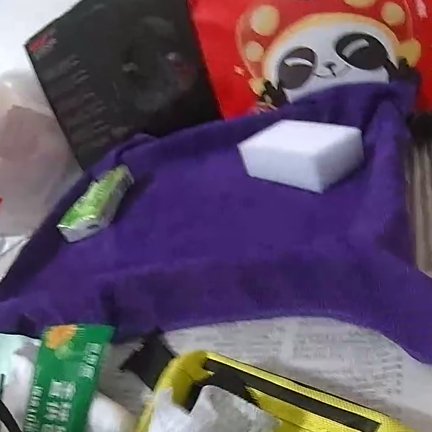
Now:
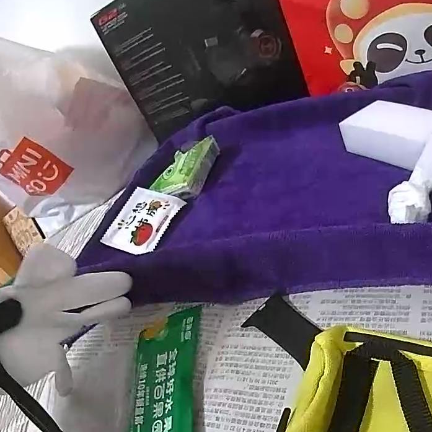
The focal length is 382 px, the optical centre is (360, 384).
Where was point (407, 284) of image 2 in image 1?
[282, 316]
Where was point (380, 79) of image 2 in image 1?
[290, 96]
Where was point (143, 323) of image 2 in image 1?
hidden
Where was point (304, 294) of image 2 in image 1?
[180, 331]
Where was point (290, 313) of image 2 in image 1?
[163, 353]
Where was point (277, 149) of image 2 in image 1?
[185, 176]
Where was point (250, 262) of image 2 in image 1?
[126, 299]
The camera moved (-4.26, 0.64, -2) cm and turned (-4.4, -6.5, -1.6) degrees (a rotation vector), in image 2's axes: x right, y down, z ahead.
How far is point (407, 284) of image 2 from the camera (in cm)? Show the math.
In image 1: (282, 316)
Lens distortion: small
Corrected for the turn = (282, 316) rotated by (4.4, 6.5, 1.6) degrees = (328, 285)
Disparity in x = 328 - 407 = -79 px
Pixels from centre = 328 - 360 = -32 px
Depth = (focal length * move right - pixels from centre * move ahead) / disparity = (382 * (-4.26) - (-32) * (-2)) / (-79) = (-1627.32 - 64) / (-79) = -1691.32 / (-79) = 21.4 cm
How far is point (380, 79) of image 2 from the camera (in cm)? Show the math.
In image 1: (290, 96)
Lens distortion: too large to triangulate
Depth: about 26.5 cm
